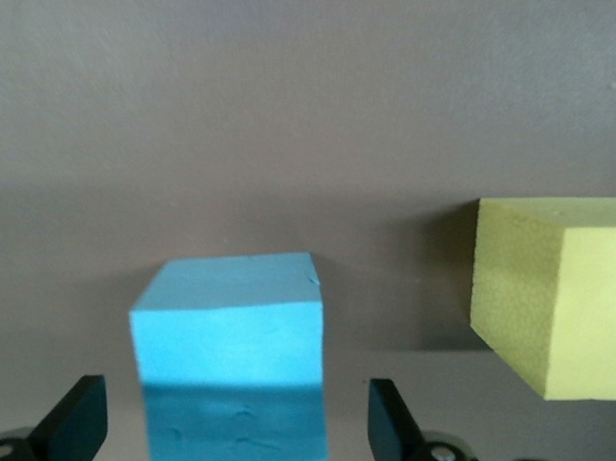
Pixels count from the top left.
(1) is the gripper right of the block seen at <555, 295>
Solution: no
